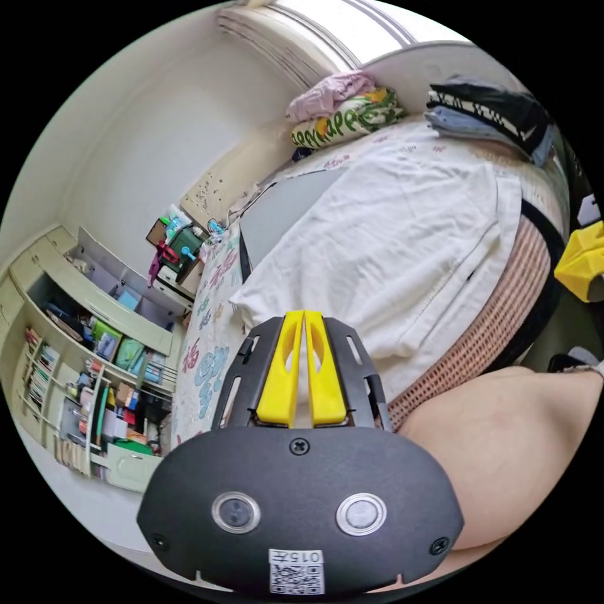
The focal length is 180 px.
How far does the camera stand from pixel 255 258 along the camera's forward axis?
72.5 cm

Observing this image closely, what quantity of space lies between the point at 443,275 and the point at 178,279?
3.21 meters

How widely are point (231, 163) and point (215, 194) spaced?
0.58 meters

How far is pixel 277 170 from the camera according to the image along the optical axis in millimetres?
2395

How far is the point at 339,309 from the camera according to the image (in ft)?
1.02

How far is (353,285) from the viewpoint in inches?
12.24

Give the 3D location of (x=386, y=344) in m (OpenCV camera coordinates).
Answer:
(0.107, 0.046, 0.211)

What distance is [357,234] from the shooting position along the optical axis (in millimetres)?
360

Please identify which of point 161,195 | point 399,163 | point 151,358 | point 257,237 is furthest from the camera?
point 151,358

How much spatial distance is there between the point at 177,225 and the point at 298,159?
7.121ft

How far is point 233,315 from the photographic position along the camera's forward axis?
0.64 metres

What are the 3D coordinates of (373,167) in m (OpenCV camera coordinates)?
(0.224, -0.452, 0.435)

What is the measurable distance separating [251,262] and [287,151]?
2.85m

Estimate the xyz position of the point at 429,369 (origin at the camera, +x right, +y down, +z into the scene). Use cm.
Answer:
(17.8, 8.5, 20.5)

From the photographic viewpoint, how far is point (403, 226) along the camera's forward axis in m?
0.31

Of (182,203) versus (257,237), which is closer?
(257,237)

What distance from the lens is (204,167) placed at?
2087mm

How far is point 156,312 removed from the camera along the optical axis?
3.12m

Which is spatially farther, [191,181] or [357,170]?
[191,181]

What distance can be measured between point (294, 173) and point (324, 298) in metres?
1.84

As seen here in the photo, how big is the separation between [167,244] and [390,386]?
10.883ft

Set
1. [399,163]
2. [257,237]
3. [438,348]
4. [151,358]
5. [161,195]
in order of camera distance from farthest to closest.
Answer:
[151,358], [161,195], [257,237], [399,163], [438,348]

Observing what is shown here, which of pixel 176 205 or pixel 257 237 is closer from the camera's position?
pixel 257 237
